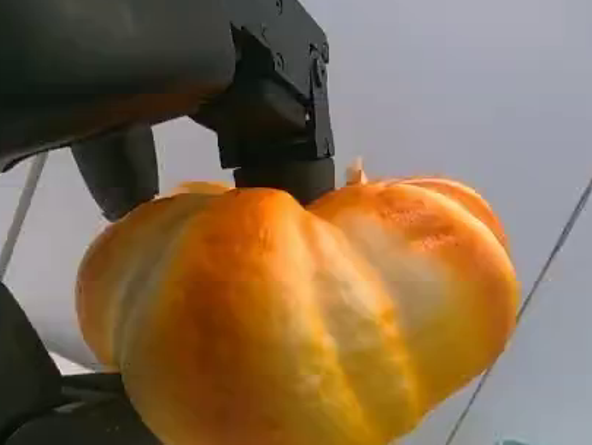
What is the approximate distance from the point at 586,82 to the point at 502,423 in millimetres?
299

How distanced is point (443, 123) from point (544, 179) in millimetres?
96

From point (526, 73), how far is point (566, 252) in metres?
0.153

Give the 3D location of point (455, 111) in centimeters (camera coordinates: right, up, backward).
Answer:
(12.9, 9.0, -48.4)

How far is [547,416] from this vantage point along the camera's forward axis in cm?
52.5

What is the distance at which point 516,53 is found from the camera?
48.1cm

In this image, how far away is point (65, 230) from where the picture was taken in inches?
18.65

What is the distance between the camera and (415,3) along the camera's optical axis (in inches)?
18.57

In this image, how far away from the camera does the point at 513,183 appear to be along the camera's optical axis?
494 mm

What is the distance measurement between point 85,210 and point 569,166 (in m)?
0.403

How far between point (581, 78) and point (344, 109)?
0.628 feet

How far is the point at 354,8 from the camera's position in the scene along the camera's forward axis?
46.9 cm

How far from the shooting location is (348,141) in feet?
1.580

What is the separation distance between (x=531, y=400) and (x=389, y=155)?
25.2cm

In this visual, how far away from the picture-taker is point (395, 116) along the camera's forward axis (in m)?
0.482

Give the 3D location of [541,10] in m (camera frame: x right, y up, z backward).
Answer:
(0.194, 0.168, -0.477)

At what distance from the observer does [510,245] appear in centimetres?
50.2

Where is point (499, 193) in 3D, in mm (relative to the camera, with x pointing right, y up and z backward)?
(167, 24, -494)
